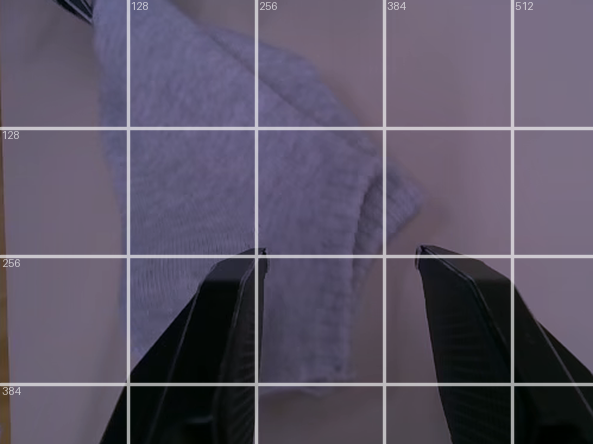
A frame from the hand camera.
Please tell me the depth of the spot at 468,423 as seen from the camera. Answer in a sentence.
The camera depth at the spot at 468,423 is 7.2 centimeters.
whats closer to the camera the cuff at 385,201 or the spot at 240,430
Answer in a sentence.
Of the spot at 240,430 and the cuff at 385,201, the one nearer the lens is the spot at 240,430.
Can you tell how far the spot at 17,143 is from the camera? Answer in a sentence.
The spot at 17,143 is at a depth of 27.3 centimeters.
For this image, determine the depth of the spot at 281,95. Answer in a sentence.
The spot at 281,95 is at a depth of 16.1 centimeters.
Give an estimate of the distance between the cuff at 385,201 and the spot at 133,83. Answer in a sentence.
The straight-line distance between the cuff at 385,201 and the spot at 133,83 is 12.4 centimeters.
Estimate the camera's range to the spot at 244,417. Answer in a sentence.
The depth of the spot at 244,417 is 7.1 centimeters.
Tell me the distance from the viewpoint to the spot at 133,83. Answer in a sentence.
As far as I can tell, the spot at 133,83 is 19.2 centimeters from the camera.
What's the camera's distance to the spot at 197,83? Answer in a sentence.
The spot at 197,83 lies at roughly 17.6 centimeters from the camera.
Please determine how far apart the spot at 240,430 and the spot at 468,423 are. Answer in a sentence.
The actual distance between the spot at 240,430 and the spot at 468,423 is close to 3.5 centimeters.
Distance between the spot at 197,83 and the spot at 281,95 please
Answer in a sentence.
As the crow flies, the spot at 197,83 to the spot at 281,95 is 3.6 centimeters.
